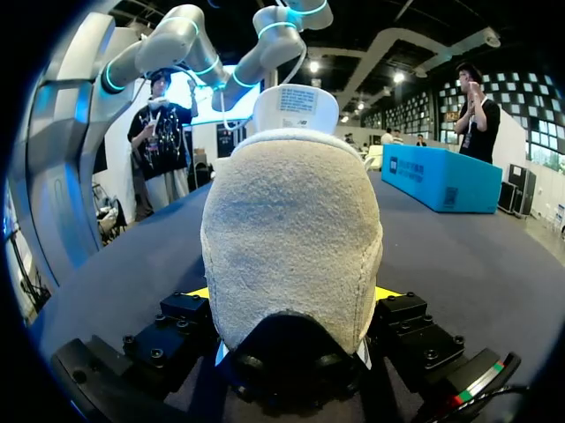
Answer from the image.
Measured from the camera, the surface at (426, 284) is 0.144m away.
Depth comparison of the surface at (448, 239) and the surface at (293, 132): the farther is the surface at (448, 239).
Seen from the camera, the surface at (420, 205) lies at a depth of 0.369m.
Between the surface at (179, 278) and the surface at (413, 129), the one that lies farther from the camera is the surface at (413, 129).
